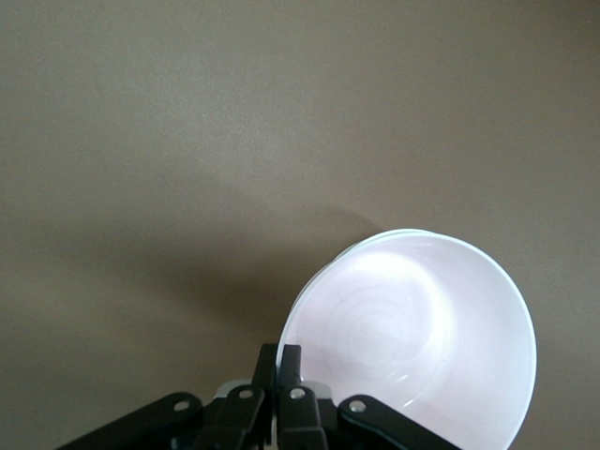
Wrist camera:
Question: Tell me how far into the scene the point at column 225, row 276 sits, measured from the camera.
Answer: The point at column 225, row 276 sits about 25.2 cm away.

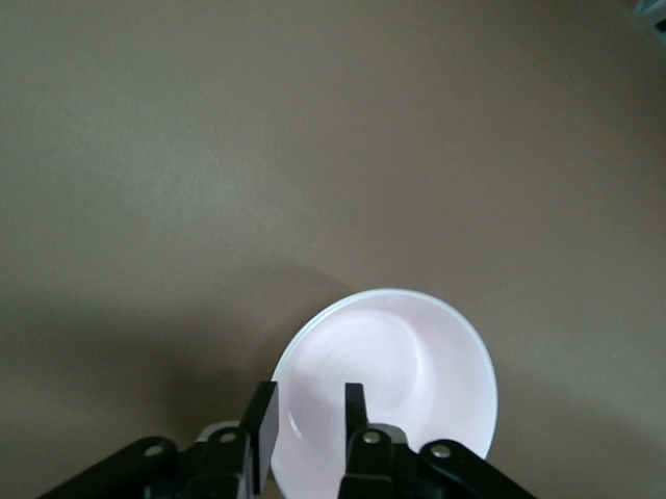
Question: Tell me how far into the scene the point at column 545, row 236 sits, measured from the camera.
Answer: The point at column 545, row 236 sits about 28.5 cm away.

